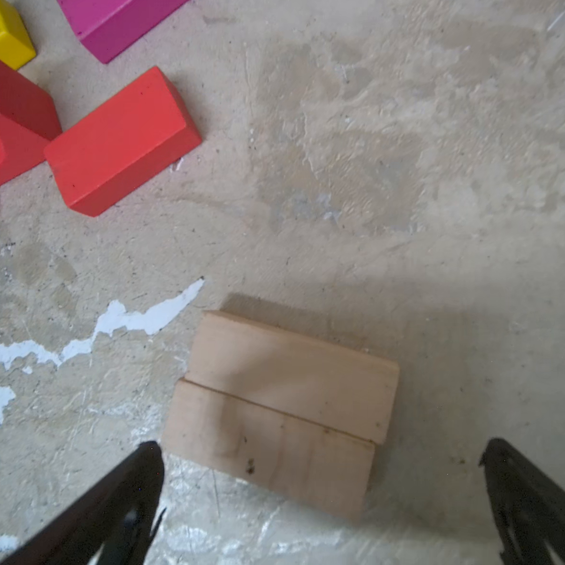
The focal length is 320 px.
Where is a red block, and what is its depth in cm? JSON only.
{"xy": [138, 132], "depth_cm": 13.3}
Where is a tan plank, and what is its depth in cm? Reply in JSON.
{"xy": [298, 458], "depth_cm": 11.0}
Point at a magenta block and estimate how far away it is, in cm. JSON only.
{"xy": [110, 18], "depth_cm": 14.2}
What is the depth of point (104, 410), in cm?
13.8
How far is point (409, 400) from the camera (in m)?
0.122
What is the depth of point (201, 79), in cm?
14.8
